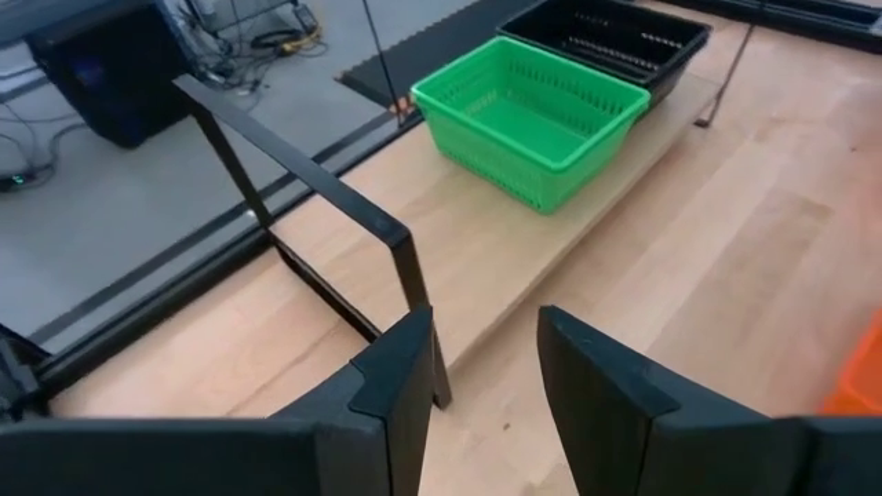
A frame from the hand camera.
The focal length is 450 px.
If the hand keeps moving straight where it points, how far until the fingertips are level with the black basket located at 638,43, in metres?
0.378
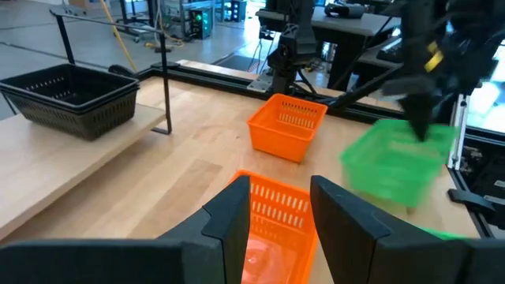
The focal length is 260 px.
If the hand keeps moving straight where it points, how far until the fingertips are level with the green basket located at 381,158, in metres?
0.318
